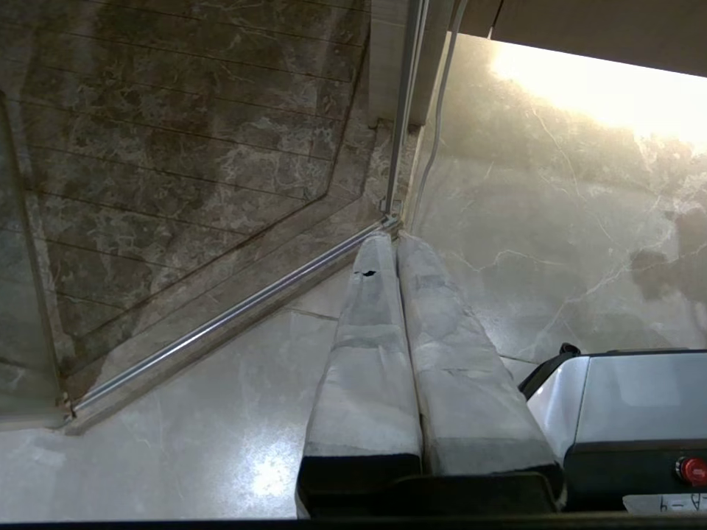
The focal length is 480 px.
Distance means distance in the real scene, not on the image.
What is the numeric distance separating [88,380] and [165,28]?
61.6 centimetres

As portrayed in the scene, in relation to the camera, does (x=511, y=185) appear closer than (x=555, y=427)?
No

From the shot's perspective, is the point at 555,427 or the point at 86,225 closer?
the point at 555,427

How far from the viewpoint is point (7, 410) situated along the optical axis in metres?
0.537

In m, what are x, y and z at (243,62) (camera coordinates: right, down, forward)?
(-0.192, -0.352, 0.846)

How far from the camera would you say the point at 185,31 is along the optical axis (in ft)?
2.838

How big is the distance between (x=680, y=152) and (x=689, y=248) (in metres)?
0.170

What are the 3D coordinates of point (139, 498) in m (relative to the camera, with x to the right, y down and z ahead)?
(-0.293, 0.320, 0.653)

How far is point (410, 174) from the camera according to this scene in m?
0.766

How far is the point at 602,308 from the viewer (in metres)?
0.740

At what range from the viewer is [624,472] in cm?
45.0

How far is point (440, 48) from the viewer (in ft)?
2.011

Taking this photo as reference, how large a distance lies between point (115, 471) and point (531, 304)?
647mm

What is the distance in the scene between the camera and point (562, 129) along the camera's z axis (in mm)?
826

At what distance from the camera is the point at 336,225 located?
2.452ft

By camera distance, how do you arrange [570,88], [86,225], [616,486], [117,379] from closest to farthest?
[616,486]
[117,379]
[86,225]
[570,88]

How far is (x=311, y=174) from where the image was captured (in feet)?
2.568

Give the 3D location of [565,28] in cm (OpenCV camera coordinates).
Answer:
(26.1, -29.1, 60.0)

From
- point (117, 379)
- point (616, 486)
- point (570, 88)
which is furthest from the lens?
point (570, 88)

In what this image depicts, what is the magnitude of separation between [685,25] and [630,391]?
42.7cm

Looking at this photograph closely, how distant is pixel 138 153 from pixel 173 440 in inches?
17.87

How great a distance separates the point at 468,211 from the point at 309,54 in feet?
1.279

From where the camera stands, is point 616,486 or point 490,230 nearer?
point 616,486
